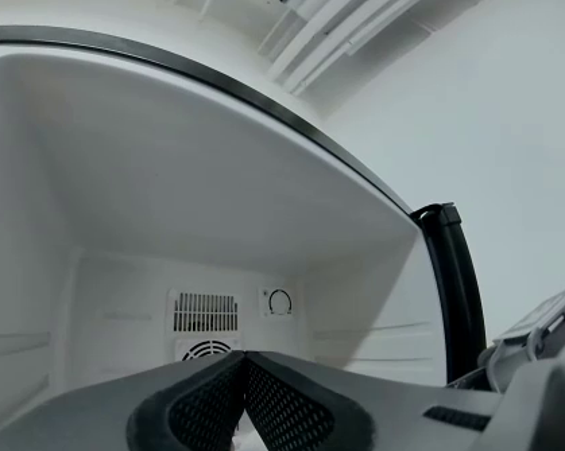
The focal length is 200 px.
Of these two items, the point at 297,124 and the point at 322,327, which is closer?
the point at 297,124

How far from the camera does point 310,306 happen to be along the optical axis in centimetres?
31.9

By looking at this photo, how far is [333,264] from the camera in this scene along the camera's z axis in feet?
0.99

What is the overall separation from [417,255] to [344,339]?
14.8 cm

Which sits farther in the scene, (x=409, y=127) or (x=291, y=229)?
(x=409, y=127)

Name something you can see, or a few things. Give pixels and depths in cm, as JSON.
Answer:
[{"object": "vent", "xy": [205, 310], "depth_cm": 22.7}, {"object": "dial", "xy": [279, 302], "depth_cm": 30.7}]

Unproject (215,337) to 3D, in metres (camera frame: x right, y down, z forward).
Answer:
(-0.081, 0.140, 0.220)

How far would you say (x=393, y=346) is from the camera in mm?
213

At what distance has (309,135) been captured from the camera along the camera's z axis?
0.12m

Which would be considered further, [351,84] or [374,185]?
[351,84]

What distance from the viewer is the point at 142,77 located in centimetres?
6.0

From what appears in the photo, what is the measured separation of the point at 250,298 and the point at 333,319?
0.13m

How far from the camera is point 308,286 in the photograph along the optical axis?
1.096 feet

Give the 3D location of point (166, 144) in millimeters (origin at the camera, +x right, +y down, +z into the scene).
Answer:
(-57, -44, 91)

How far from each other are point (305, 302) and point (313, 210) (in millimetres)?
214

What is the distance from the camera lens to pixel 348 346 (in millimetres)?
253

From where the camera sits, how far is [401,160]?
104.9cm

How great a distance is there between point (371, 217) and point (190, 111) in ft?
0.55
